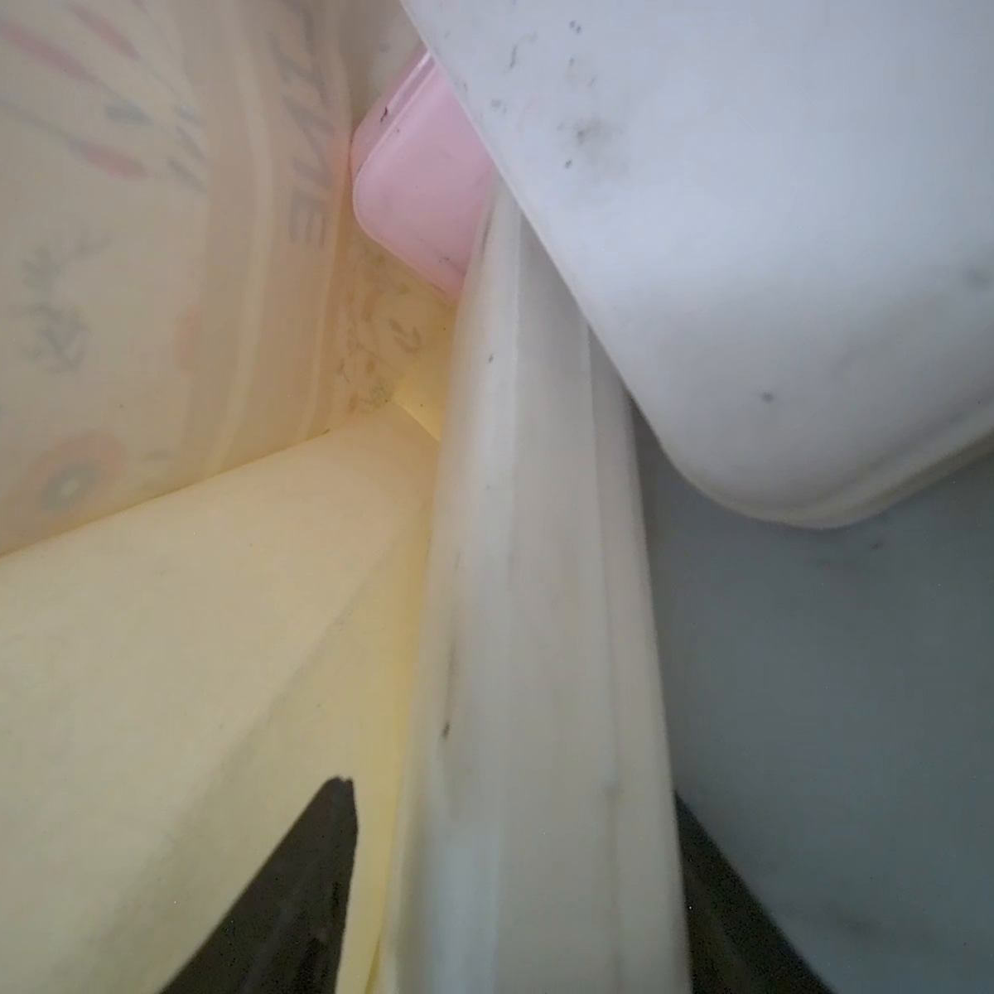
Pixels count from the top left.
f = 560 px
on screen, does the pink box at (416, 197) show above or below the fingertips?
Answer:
above
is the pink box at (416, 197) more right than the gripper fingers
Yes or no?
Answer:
no
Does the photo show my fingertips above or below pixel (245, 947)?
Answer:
above
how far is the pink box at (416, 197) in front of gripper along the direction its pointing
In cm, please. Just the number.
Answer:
11.4
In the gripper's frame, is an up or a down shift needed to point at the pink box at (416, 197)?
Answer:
up
